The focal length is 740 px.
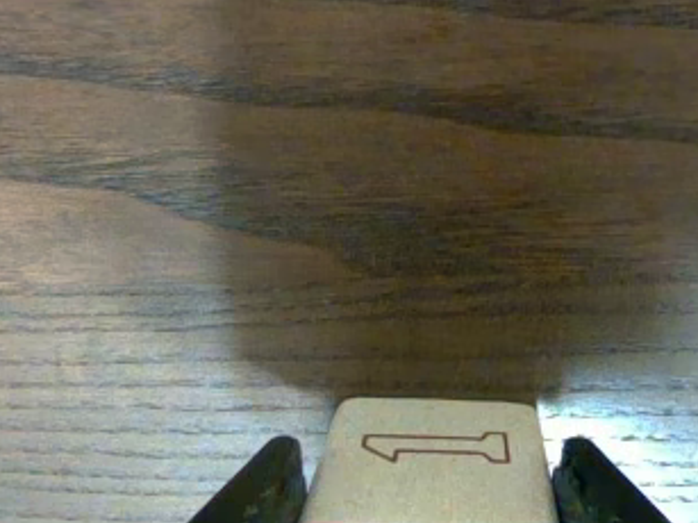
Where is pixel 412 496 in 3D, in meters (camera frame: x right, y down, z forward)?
(0.008, 0.027, 0.087)

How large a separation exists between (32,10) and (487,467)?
0.08 metres

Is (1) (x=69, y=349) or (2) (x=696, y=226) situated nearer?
(2) (x=696, y=226)

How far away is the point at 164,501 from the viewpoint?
121 millimetres

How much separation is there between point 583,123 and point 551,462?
0.05 m

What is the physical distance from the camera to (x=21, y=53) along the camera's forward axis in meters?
0.10

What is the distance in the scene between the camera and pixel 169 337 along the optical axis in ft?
0.37

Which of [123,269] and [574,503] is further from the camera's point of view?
[123,269]

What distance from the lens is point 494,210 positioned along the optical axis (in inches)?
3.91

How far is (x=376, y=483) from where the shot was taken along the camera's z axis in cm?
8.9

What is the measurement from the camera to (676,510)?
108mm

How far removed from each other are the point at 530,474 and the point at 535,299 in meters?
0.02

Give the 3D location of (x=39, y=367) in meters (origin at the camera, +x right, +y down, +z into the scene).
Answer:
(-0.046, 0.016, 0.117)

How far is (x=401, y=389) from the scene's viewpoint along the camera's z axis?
109mm

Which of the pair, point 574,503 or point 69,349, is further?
point 69,349

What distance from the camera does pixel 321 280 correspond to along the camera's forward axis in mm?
106

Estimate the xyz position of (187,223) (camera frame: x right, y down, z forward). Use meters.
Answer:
(-0.022, -0.005, 0.107)

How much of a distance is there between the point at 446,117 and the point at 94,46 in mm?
48

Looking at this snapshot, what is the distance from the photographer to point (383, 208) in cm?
10.2

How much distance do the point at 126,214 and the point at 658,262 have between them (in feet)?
0.24
